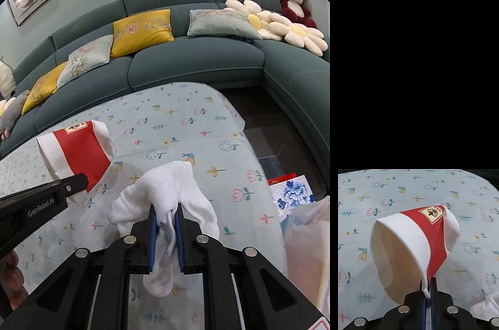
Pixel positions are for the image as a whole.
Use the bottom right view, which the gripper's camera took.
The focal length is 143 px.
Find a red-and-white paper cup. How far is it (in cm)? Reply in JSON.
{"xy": [414, 247], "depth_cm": 9.1}
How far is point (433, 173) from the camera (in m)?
0.275
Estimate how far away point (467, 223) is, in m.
0.219
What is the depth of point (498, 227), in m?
0.226
